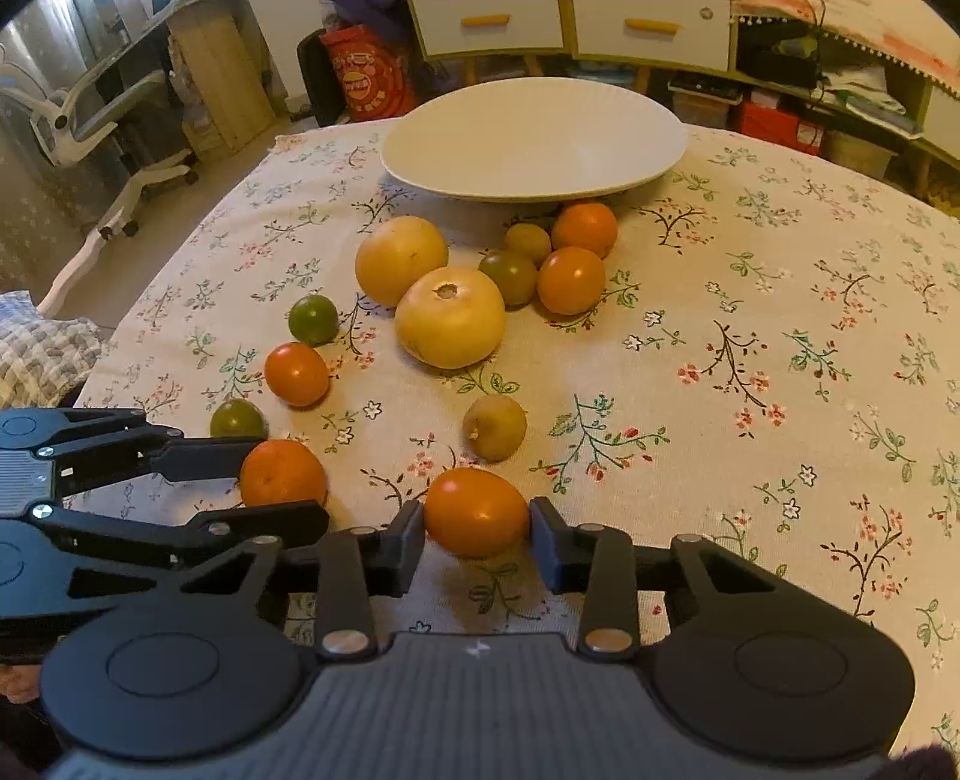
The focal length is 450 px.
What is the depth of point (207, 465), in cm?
16.7
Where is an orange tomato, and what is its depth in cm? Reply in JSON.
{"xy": [477, 512], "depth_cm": 15.2}
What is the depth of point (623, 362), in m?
0.193
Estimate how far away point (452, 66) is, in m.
0.960
